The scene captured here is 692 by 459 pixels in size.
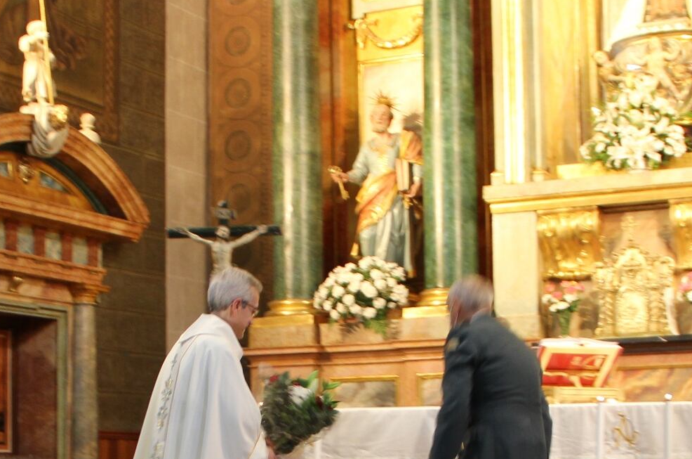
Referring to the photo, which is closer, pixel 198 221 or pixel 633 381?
pixel 633 381

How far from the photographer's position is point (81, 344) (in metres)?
11.0

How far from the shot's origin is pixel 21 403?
36.1ft

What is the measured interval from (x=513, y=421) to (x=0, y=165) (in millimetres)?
5554

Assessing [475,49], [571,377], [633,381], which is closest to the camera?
[571,377]

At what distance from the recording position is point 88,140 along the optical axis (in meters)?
11.0

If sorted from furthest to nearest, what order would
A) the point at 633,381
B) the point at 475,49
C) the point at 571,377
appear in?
the point at 475,49, the point at 633,381, the point at 571,377

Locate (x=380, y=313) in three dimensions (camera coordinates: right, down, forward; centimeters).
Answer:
(26, 64, 1109)

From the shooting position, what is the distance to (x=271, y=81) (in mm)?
12606

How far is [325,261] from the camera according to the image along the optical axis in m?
12.5

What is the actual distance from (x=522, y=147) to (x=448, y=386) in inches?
213

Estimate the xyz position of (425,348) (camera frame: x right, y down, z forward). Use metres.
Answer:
(0.61, 0.90, 10.95)

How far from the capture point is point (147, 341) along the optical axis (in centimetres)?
1206

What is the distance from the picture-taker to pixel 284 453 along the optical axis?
698 cm

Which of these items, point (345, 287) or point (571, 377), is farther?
point (345, 287)

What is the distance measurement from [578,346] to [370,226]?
4273 millimetres

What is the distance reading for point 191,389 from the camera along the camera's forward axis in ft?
18.9

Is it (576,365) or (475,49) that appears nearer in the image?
(576,365)

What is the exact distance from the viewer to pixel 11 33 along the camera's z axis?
10893 mm

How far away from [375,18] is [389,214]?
1955 mm

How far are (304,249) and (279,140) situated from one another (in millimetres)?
927

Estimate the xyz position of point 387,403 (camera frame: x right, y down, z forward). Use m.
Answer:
(0.32, 1.34, 11.02)

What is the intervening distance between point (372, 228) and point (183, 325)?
204cm
